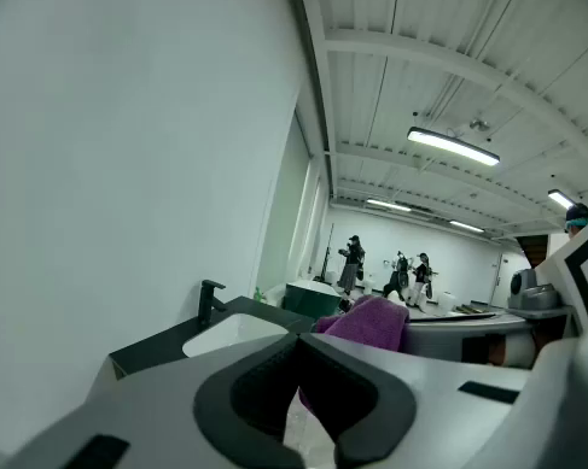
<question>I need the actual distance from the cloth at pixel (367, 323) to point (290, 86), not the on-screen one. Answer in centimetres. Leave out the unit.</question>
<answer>165.0</answer>
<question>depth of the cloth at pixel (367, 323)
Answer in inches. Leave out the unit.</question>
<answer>4.2</answer>
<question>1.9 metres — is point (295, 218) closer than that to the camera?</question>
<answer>Nope.</answer>
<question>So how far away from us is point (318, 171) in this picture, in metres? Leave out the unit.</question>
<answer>3.218</answer>
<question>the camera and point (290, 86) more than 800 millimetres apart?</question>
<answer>Yep.</answer>
